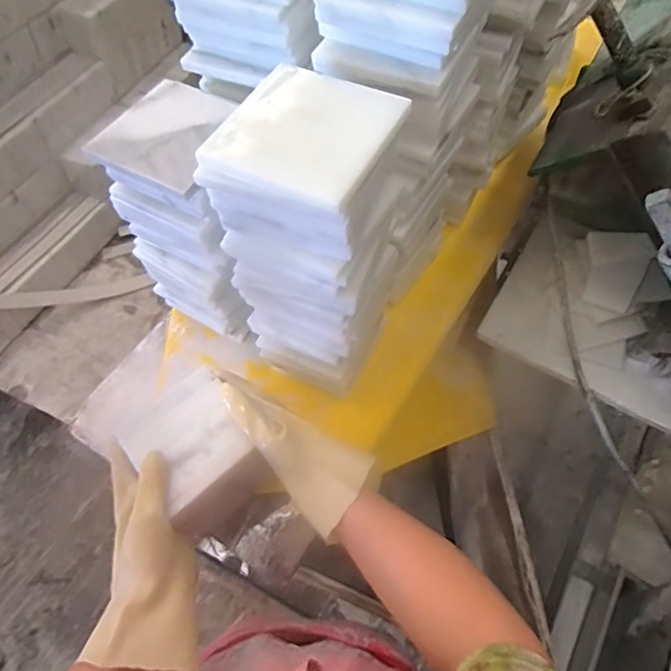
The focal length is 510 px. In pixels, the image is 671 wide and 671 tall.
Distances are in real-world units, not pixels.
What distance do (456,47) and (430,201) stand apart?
19.4 centimetres

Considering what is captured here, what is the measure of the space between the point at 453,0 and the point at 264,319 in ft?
1.017

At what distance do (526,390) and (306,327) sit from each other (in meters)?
0.969

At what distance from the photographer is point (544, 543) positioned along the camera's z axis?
3.967 feet

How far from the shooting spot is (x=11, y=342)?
127.7 cm

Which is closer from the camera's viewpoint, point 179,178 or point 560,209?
point 179,178

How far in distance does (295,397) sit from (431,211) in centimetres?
26.1

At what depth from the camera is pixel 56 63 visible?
4.310 ft

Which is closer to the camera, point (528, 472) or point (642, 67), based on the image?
point (642, 67)

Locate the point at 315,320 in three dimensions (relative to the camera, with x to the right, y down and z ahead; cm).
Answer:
(-1.4, -1.4, 43.2)

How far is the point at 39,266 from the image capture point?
1295mm

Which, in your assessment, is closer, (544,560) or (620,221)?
(620,221)

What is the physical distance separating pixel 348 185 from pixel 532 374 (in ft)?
3.609

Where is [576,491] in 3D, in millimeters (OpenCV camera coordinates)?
(587, 371, 1220)

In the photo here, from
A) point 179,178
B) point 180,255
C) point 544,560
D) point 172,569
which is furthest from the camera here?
point 544,560

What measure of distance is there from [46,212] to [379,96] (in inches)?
50.99

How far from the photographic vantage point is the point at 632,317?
2.124 ft

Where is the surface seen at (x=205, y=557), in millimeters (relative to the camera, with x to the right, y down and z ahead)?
(-290, 505, 1234)

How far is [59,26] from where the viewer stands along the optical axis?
1301mm

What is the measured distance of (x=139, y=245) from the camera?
1.692ft

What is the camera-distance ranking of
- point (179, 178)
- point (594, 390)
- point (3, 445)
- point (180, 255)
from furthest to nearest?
1. point (3, 445)
2. point (594, 390)
3. point (180, 255)
4. point (179, 178)

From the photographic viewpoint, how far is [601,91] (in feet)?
1.654

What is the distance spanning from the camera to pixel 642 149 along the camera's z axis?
1.376ft
